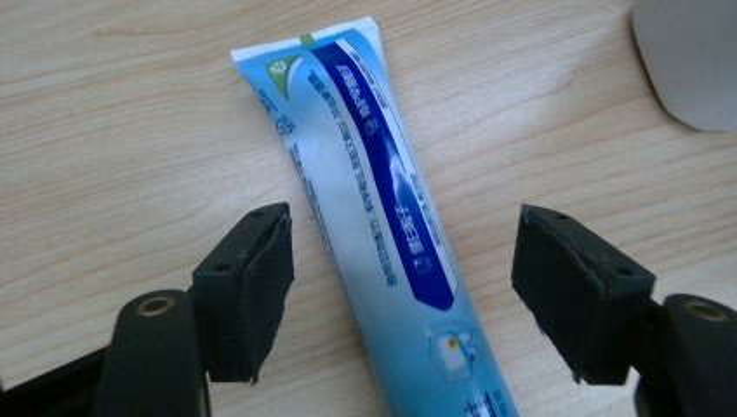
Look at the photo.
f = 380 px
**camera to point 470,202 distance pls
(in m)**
0.149 metres

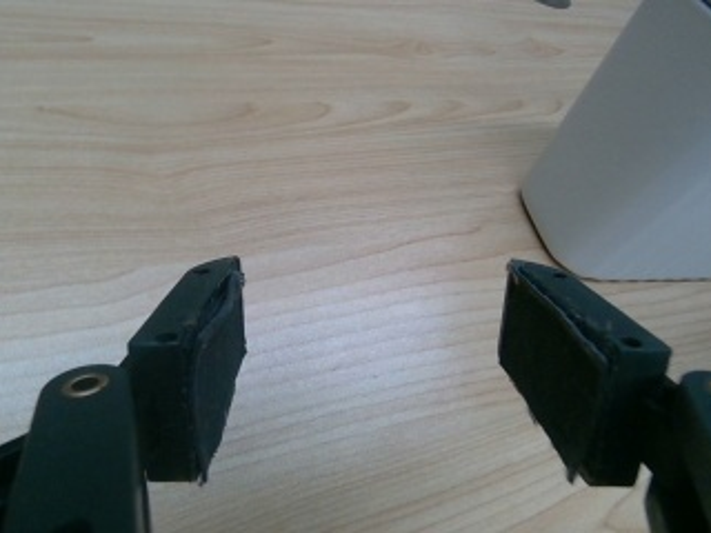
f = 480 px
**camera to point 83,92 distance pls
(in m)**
0.223 metres

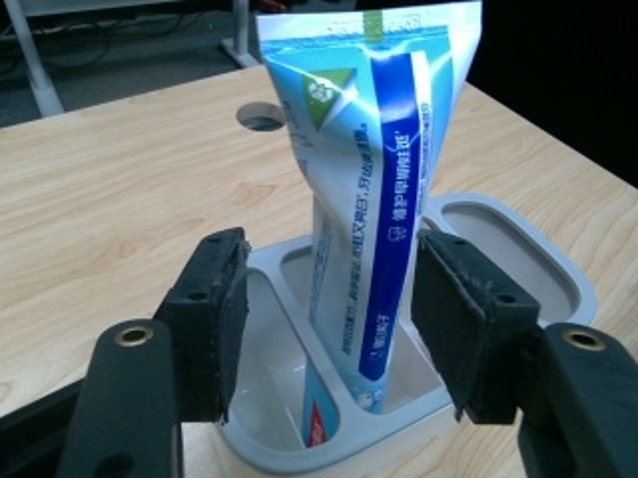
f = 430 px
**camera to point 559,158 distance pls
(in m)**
0.435 metres

